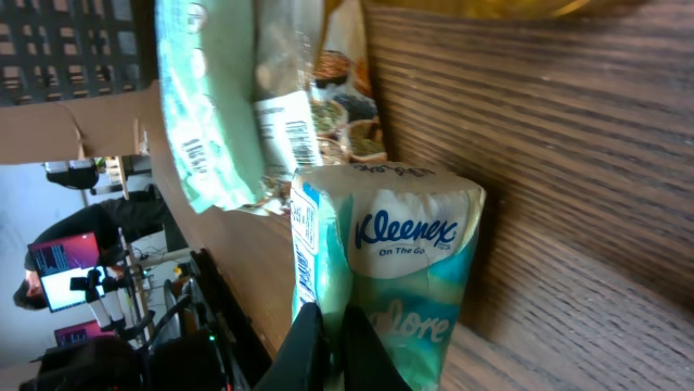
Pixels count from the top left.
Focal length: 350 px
Estimate the camera's range to the spot at pixel x=315, y=19. Answer in cm. -> 13.3 centimeters
For this image, determine the depth of the spot at pixel x=521, y=352. Answer in cm. -> 11.4 centimeters
Of the spot at pixel x=621, y=101 and the spot at pixel x=442, y=111, which has the smaller depth? -> the spot at pixel x=621, y=101
Compared with the spot at pixel x=156, y=248, is the spot at pixel x=349, y=217 closer to the camera? Yes or no? -> yes
